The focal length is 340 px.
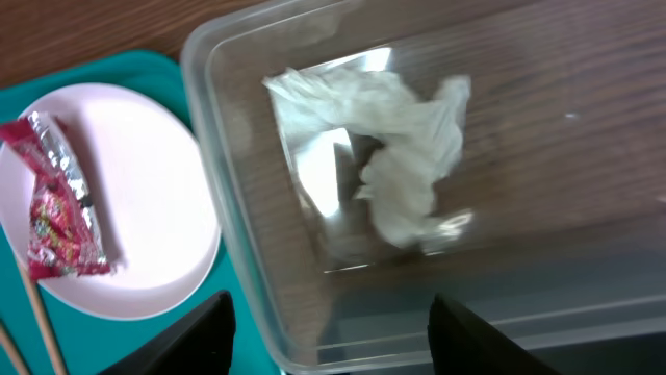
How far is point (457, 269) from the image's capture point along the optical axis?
26.1cm

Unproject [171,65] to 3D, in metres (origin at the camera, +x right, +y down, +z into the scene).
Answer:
(-0.117, -0.089, 0.248)

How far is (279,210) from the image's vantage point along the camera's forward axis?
0.269m

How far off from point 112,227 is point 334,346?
210 millimetres

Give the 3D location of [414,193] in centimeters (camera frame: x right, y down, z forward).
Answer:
(5.9, 0.5, 23.4)

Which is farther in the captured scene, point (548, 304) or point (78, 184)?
point (78, 184)

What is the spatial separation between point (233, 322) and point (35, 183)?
0.268 metres

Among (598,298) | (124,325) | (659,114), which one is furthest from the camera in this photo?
(124,325)

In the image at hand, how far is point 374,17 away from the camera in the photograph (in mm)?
230

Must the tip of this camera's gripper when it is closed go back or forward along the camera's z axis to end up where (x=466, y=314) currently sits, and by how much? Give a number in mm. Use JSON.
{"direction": "back", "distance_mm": 17}

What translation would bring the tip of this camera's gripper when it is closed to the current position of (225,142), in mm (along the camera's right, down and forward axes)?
(-52, -57, 74)

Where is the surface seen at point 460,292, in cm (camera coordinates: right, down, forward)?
(9.6, 7.8, 24.8)

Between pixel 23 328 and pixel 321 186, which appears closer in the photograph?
pixel 321 186

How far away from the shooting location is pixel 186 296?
0.885 ft

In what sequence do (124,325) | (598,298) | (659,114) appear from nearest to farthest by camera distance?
(598,298) → (659,114) → (124,325)

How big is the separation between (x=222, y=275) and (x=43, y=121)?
0.176 metres

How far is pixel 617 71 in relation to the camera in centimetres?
22.6

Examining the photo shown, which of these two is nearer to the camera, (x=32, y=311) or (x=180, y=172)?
(x=180, y=172)

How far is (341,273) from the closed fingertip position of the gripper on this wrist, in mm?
181

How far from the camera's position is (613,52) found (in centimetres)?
22.4

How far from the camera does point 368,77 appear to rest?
0.747ft

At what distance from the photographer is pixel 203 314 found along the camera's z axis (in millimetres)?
77

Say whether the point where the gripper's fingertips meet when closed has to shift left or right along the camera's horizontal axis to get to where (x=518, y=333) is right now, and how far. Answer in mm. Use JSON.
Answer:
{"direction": "right", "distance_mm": 97}

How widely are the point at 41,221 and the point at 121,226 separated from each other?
2.43 inches

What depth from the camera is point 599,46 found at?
0.738 ft

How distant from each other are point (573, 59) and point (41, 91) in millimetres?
395

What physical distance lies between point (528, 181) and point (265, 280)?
21.5 cm
